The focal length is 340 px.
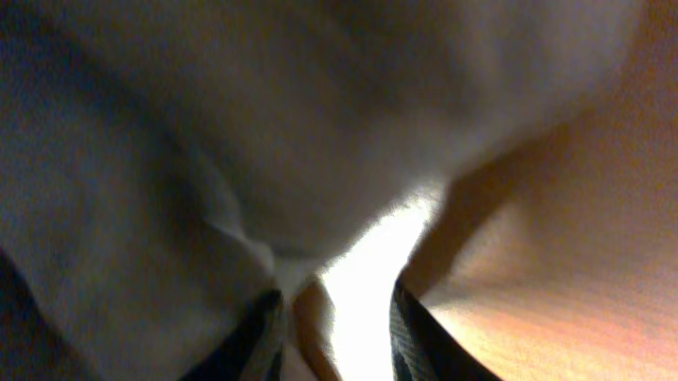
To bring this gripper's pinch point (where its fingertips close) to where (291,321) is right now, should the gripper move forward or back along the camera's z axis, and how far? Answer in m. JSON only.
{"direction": "forward", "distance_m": 0.026}

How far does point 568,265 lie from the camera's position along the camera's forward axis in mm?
79

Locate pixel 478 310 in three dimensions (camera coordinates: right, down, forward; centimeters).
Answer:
(3.9, 3.3, 9.3)

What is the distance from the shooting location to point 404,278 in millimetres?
95

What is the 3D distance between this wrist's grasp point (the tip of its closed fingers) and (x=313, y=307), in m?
0.021

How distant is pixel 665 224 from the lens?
2.69 inches

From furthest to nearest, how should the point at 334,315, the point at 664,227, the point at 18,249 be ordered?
1. the point at 18,249
2. the point at 334,315
3. the point at 664,227

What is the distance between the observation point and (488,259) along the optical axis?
0.084 m

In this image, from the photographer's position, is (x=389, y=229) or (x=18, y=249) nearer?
(x=389, y=229)

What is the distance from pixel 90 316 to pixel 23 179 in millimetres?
66

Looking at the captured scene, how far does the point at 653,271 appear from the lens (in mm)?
74

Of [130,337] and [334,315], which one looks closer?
[334,315]

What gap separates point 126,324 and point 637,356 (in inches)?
6.92

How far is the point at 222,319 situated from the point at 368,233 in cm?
7.4

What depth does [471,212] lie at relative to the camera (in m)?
0.079

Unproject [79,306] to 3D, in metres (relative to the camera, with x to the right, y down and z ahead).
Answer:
(-0.108, 0.050, 0.144)

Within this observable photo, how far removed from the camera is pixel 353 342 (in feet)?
0.378

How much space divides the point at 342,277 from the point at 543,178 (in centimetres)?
5.9

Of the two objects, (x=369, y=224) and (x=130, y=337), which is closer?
(x=369, y=224)

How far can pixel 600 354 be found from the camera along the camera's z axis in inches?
3.49

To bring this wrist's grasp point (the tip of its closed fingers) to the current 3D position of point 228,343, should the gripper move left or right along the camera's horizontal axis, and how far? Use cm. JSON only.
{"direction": "left", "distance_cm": 2.0}

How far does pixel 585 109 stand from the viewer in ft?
0.203

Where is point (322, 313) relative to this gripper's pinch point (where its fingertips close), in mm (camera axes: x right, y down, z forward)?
(-4, 6, 18)

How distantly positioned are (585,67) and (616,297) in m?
0.056

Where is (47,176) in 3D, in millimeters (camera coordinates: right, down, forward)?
(-97, -4, 114)

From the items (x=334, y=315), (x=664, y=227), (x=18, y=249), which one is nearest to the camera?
(x=664, y=227)

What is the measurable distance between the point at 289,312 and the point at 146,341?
0.075m
